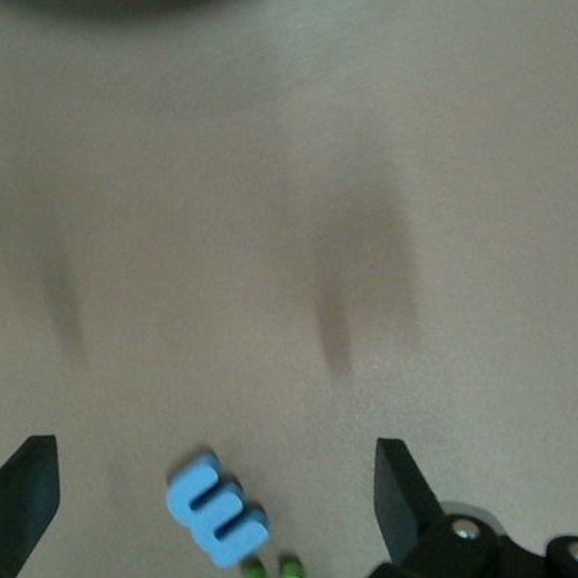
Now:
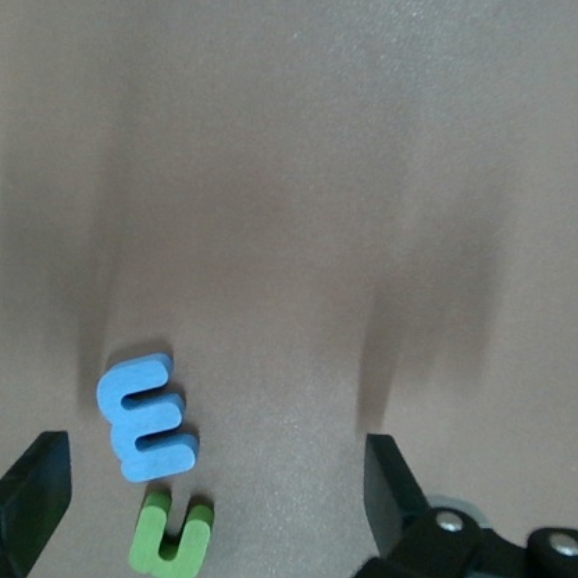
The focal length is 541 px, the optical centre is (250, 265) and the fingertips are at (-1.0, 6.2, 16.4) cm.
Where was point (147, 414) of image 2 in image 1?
[214, 509]
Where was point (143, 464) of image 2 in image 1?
[228, 550]
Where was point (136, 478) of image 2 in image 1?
[227, 563]
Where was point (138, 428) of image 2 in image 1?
[211, 523]
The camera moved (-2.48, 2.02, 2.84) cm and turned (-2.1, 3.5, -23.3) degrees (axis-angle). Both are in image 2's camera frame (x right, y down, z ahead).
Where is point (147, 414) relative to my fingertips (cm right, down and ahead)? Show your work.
Same point in image 1: (214, 509)
Lens distortion: small
Without the rotation = (214, 509) rotated by (2.1, -3.5, 23.3) degrees = (93, 448)
Parallax in x = 93 - 147 = -54 px
Pixels from centre = 93 - 250 = -157 px
Depth = (focal length · move right - pixels from centre · move ahead) / parallax = (541 · (-2.48) - (-157) · 2.84) / (-54) = (-1341.68 - (-445.88)) / (-54) = -895.8 / (-54) = 16.6 cm
Right of the camera = (x - centre x) · depth / focal length = (147 - 250) · 16.6 / 541 = -3.2 cm
Down from the camera = (y - centre y) · depth / focal length = (414 - 265) · 16.6 / 541 = 4.6 cm
Offset = (right, down, depth) - fingertips = (-3.2, 4.6, 16.6) - (-1.0, 6.2, 16.4) = (-2.2, -1.6, 0.2) cm
Between the fingers? maybe
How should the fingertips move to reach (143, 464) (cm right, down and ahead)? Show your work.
Same point in image 1: (228, 550)
Lens distortion: small
Without the rotation = (228, 550) rotated by (2.1, -3.5, 23.3) degrees = (90, 490)
Parallax in x = 90 - 143 = -53 px
Pixels from centre = 90 - 250 = -160 px
Depth = (focal length · move right - pixels from centre · move ahead) / parallax = (541 · (-2.48) - (-160) · 2.84) / (-53) = (-1341.68 - (-454.4)) / (-53) = -887.28 / (-53) = 16.7 cm
Right of the camera = (x - centre x) · depth / focal length = (143 - 250) · 16.7 / 541 = -3.3 cm
Down from the camera = (y - centre y) · depth / focal length = (464 - 265) · 16.7 / 541 = 6.1 cm
Offset = (right, down, depth) - fingertips = (-3.3, 6.1, 16.7) - (-1.0, 6.2, 16.4) = (-2.3, -0.1, 0.3) cm
Between the fingers? maybe
